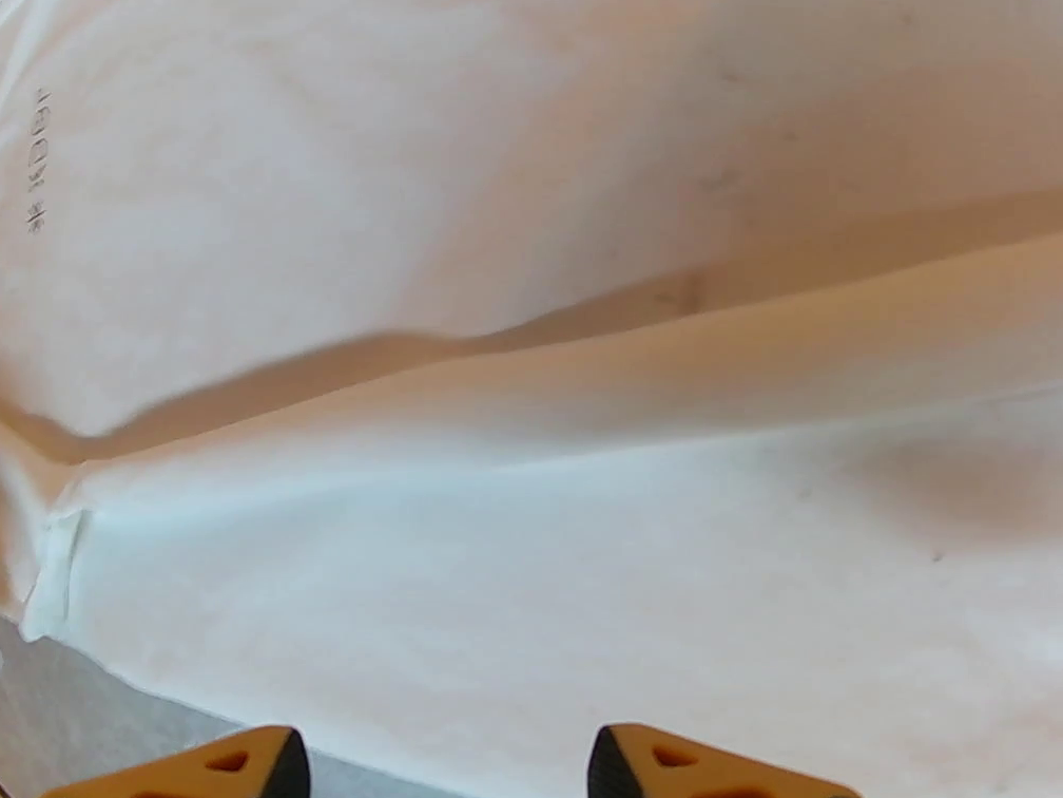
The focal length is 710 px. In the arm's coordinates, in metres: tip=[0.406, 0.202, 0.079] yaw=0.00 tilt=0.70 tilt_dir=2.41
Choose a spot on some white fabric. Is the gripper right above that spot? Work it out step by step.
White fabric: pixel (520, 268)
Going straight down, the gripper lands at: (609, 596)
Gap right in the image ~ -0.021 m
Gap up in the image ~ 0.072 m
Image right, in the arm's axes = (cos(yaw), sin(yaw)) = (cos(0.00), sin(0.00)) = (1.000, 0.000)
Image up, in the arm's axes = (-sin(yaw), cos(yaw)) = (0.000, 1.000)
Move = gap right * image right + gap up * image up = -0.021 * (1.000, 0.000) + 0.072 * (0.000, 1.000) = (-0.021, 0.072) m
New position = tip + move = (0.406, 0.202) + (-0.021, 0.072) = (0.385, 0.274) m
Distance to move = sqrt((-0.021)**2 + 0.072**2) = 0.075 m
Lined up (within 0.02 m)? 0.075 >= 0.02, so no
